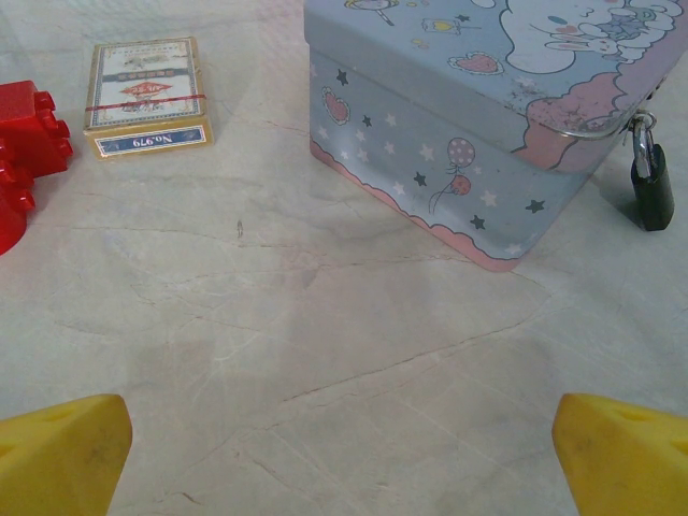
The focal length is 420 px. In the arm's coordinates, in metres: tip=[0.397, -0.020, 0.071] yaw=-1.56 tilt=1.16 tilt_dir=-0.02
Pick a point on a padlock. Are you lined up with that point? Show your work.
Padlock: at (653, 194)
Spot straight below the gripper: (330, 476)
Offset right in the picture ~ 0.145 m
Offset up in the picture ~ 0.111 m
Picture right, in the arm's axes = (cos(yaw), sin(yaw)) = (cos(-1.56), sin(-1.56)) = (0.011, -1.000)
Picture up, in the arm's axes = (-sin(yaw), cos(yaw)) = (1.000, 0.011)
Move = offset right * picture right + offset up * picture up = 0.145 * (0.011, -1.000) + 0.111 * (1.000, 0.011) = (0.113, -0.144) m
Target = tip + move = (0.397, -0.020) + (0.113, -0.144) = (0.510, -0.164) m
Distance to move = sqrt(0.113**2 + (-0.144)**2) = 0.183 m
Lined up (within 0.02 m)? 0.183 >= 0.02, so no
